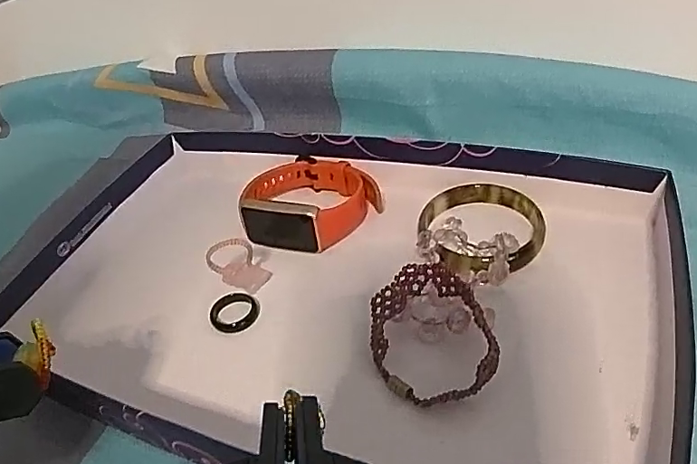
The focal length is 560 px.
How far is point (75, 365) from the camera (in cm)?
25.3
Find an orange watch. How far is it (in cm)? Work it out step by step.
Location: (272, 222)
Edges: (244, 229), (375, 180)
Size in pixels = sqrt((375 - 244)**2 + (229 - 180)**2) = 140 px
Physical size ~ 7.2 cm
Depth = focal length * physical size / size in pixels = 560 * 7.2 / 140 = 28.8 cm
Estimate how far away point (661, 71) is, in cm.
26.0
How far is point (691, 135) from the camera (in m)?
0.255
